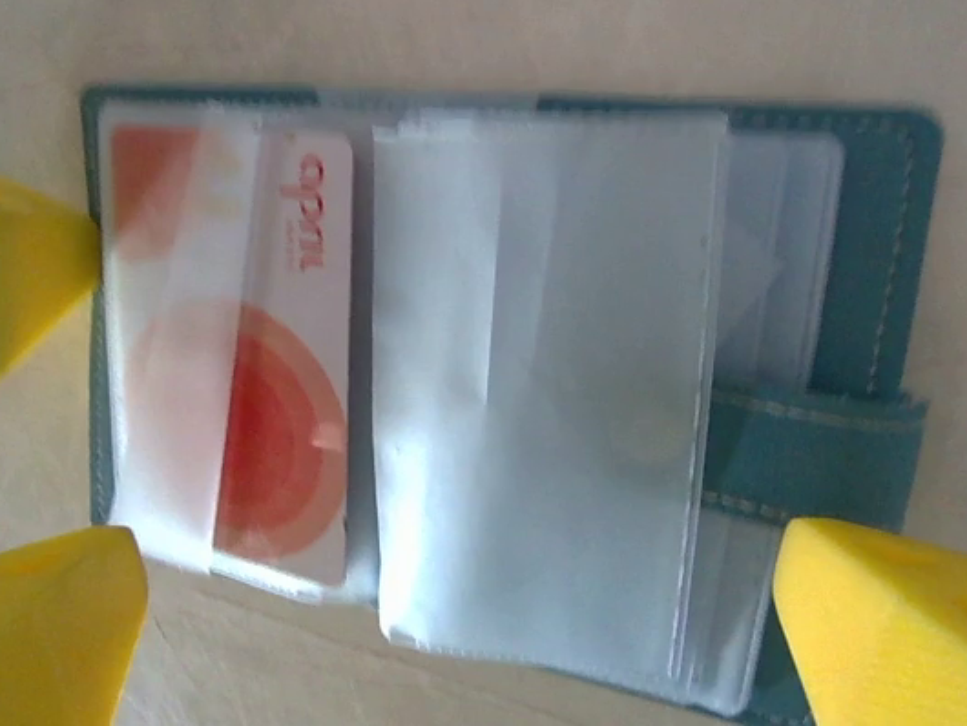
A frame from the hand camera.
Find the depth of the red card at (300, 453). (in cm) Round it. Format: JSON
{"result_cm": 13}
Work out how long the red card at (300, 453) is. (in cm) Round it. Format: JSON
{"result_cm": 9}
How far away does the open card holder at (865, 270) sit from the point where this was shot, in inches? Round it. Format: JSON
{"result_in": 4}
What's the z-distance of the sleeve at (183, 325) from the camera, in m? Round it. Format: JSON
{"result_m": 0.14}
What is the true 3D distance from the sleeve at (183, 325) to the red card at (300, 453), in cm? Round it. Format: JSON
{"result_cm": 3}
